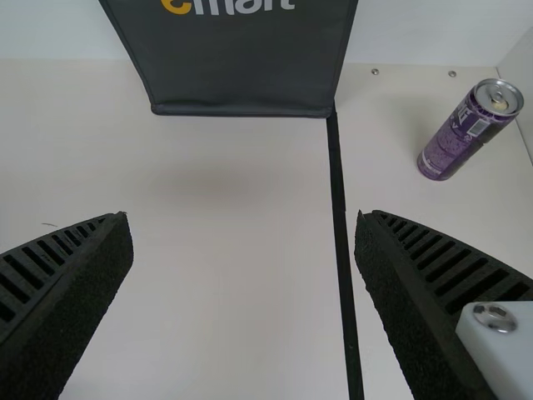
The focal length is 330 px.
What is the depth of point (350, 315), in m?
0.410
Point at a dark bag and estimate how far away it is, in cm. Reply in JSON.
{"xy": [242, 70], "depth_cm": 46.4}
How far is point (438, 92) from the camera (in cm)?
57.1
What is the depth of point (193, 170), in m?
0.497
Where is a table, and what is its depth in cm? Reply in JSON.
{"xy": [234, 167], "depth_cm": 50.0}
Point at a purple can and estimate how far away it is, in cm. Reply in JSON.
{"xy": [454, 146], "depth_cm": 42.2}
